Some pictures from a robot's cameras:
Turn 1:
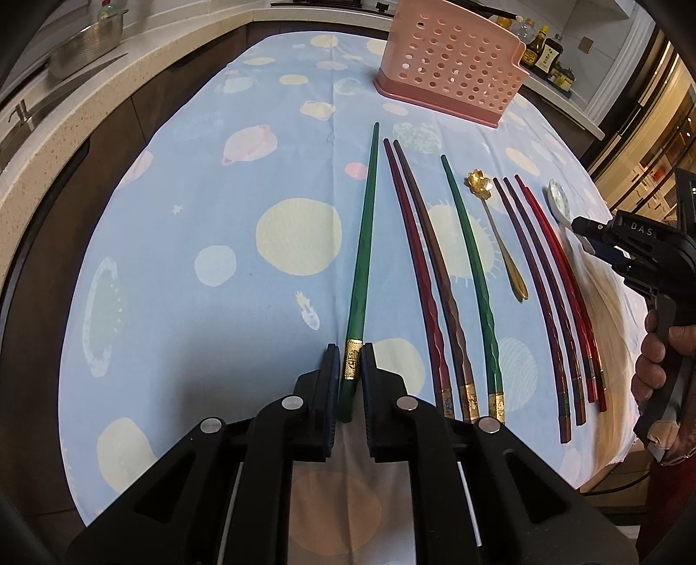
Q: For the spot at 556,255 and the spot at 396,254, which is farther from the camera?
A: spot at 556,255
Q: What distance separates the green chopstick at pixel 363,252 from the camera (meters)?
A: 0.153
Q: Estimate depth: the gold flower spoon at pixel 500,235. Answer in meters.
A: 0.187
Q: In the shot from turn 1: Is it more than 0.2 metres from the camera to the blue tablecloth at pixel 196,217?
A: No.
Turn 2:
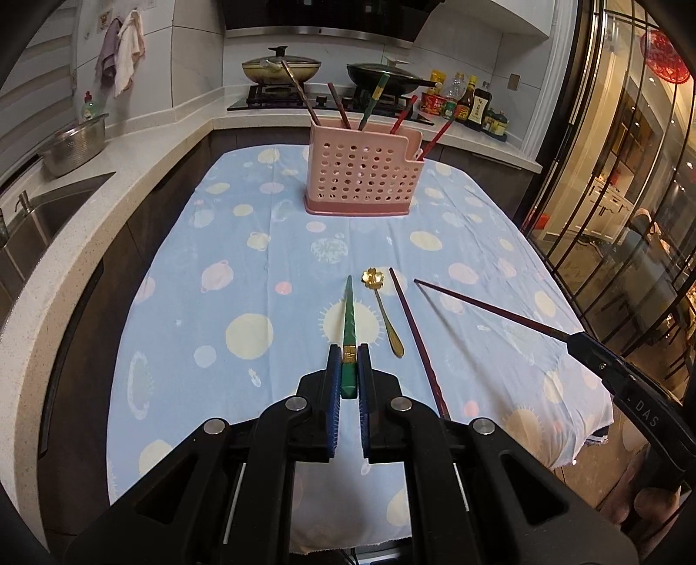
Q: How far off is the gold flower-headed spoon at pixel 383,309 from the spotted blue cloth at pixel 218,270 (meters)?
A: 0.210
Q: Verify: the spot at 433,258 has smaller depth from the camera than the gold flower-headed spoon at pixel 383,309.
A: No.
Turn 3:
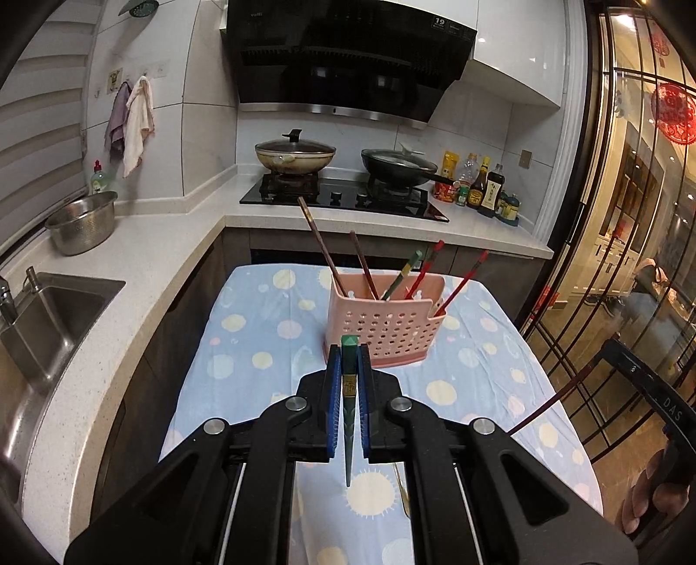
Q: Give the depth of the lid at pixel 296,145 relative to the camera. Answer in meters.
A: 0.882
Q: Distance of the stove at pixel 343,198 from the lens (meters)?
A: 0.982
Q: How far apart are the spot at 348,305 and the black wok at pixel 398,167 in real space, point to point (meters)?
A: 0.753
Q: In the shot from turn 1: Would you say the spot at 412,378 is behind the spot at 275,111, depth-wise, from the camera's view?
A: No.
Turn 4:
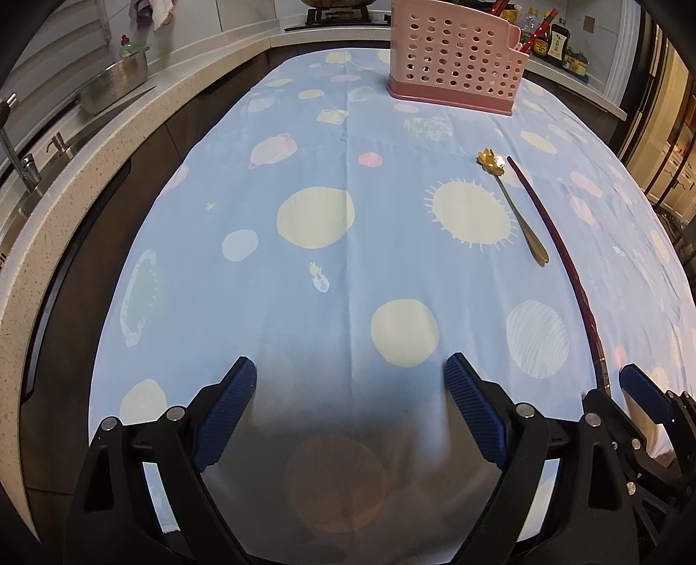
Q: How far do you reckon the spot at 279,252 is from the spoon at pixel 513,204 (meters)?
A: 0.178
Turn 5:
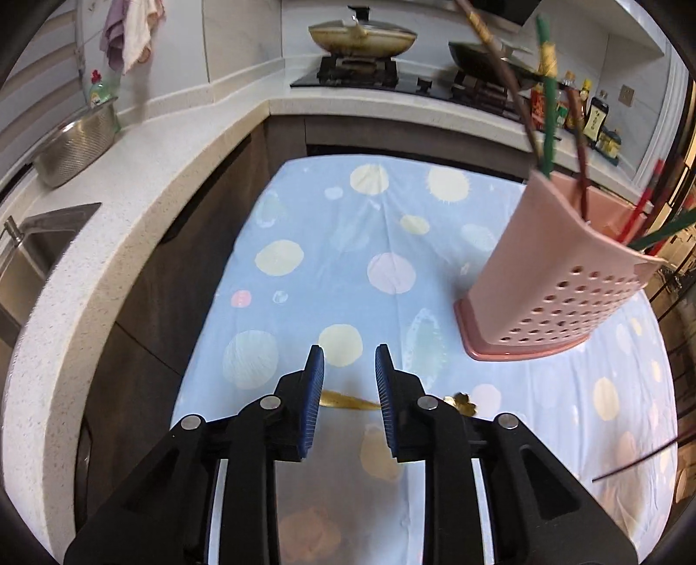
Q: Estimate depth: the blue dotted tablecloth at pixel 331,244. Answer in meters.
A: 0.265
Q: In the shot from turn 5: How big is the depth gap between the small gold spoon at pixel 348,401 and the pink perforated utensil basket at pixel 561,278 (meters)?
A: 0.060
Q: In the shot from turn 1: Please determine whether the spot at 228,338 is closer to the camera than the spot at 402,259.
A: Yes.
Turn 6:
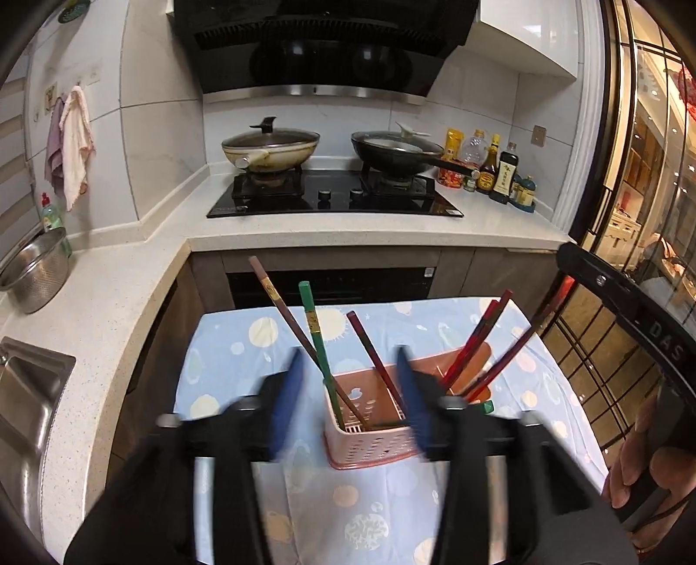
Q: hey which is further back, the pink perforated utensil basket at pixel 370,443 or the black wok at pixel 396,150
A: black wok
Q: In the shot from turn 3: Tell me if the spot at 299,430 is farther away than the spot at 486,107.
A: No.
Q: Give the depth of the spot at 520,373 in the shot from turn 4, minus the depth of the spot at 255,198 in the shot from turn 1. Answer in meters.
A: -0.045
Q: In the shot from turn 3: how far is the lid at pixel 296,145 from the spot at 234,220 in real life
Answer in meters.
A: 0.373
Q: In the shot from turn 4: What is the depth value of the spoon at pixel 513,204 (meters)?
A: 0.176
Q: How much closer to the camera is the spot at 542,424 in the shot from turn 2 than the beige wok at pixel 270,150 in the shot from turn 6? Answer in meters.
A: 0.435
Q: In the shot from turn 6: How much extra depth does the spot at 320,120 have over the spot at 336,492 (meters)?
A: 0.700
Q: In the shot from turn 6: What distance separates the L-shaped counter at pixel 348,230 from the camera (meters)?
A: 0.629
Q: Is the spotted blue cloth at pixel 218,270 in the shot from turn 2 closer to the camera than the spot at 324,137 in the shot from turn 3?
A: Yes.
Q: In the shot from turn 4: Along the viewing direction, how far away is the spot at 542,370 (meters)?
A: 0.111
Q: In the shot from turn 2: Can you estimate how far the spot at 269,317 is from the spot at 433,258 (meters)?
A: 0.251
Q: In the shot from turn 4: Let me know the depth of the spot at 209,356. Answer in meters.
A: 0.121
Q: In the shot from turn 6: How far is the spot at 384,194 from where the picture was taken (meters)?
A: 0.826
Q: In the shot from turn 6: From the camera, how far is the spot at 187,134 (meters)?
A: 0.733
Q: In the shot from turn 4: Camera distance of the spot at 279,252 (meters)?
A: 0.153
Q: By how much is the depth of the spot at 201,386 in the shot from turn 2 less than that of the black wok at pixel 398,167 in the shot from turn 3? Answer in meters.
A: 0.708
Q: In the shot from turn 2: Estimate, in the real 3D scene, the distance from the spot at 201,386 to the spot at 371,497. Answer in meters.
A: 0.181
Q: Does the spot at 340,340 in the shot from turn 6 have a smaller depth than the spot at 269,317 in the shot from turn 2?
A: No.
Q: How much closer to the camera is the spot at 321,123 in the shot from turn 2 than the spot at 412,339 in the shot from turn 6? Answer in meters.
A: 0.094
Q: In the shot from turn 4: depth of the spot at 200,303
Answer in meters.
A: 0.137
